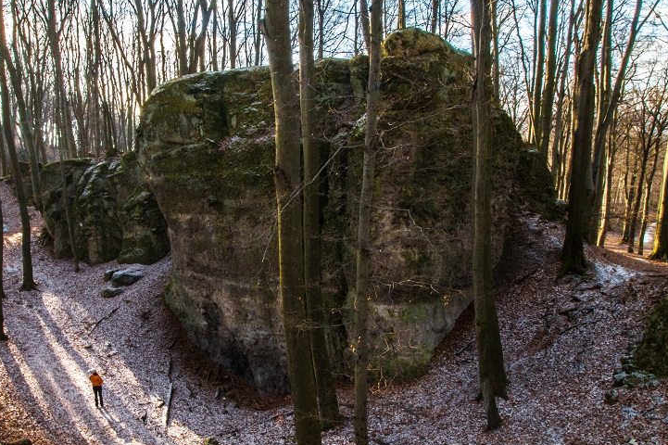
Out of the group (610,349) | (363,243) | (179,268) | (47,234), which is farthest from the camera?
(47,234)

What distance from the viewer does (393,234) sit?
1317cm

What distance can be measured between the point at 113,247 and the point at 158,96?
29.9 ft

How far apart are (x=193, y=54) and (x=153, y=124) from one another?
8.35 meters

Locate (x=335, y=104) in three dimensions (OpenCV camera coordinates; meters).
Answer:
(-0.03, -3.28, 13.80)

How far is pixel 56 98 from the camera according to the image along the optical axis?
2940cm

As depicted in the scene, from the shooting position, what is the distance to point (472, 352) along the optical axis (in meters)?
12.8

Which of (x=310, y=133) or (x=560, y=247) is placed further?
(x=560, y=247)

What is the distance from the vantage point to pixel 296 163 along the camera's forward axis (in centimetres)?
744

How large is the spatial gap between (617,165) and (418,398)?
38.7m

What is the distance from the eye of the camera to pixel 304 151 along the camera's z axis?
9.10 m

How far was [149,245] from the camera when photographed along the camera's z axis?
20.6 m

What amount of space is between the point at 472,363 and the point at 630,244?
17.7 m

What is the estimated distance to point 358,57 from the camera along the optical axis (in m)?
13.3

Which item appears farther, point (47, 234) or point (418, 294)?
point (47, 234)

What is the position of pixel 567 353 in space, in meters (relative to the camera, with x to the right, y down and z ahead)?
(5.16, 2.98, 11.41)

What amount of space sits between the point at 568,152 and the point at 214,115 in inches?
900

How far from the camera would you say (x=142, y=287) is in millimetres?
18094

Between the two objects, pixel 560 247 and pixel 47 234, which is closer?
pixel 560 247

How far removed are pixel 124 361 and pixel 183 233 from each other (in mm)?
4597

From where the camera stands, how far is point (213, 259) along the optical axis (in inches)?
605

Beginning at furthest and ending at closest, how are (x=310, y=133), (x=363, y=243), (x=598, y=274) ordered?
(x=598, y=274)
(x=310, y=133)
(x=363, y=243)

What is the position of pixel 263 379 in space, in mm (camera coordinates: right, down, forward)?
(-2210, 4853, 14379)
